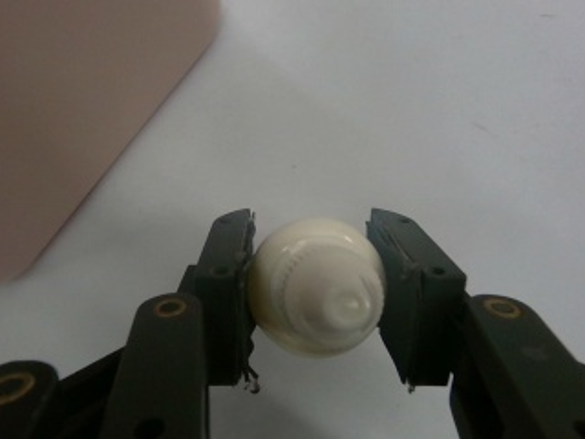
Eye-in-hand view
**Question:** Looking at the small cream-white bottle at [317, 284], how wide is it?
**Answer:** ~28 millimetres

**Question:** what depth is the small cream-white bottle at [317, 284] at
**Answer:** ~78 millimetres

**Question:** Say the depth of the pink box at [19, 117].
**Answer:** ~94 millimetres

